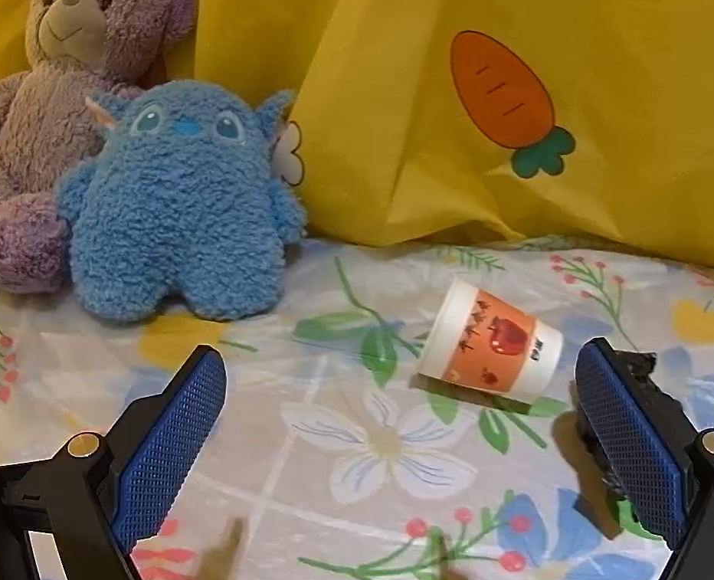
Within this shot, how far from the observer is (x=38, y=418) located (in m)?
0.234

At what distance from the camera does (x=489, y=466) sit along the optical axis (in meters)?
0.256

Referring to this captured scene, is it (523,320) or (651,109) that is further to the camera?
(651,109)

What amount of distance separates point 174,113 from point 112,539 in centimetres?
33.8

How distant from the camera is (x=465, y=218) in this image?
0.426 meters

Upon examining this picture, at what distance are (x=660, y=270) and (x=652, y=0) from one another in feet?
0.874

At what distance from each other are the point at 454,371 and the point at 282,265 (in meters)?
0.154

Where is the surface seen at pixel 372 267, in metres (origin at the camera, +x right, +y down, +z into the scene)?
(0.013, -0.019, 0.397)

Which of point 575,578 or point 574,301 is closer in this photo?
point 575,578

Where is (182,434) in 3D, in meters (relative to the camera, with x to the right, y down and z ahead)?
(-0.039, 0.033, 0.095)

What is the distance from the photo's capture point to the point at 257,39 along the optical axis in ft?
1.193

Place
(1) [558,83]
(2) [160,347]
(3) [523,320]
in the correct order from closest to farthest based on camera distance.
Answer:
1. (3) [523,320]
2. (2) [160,347]
3. (1) [558,83]

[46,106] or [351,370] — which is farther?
[46,106]

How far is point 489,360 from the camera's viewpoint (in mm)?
271

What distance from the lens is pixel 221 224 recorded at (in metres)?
0.321

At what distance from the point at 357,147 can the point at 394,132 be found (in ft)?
0.104

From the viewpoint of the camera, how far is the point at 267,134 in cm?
38.4

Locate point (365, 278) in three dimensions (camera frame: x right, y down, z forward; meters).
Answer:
(0.007, -0.010, 0.386)

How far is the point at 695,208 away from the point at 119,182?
49.8 cm

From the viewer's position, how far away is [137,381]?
0.278 meters

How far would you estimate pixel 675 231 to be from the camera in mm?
385

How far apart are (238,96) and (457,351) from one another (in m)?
0.279

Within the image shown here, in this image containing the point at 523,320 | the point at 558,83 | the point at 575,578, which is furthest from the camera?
the point at 558,83
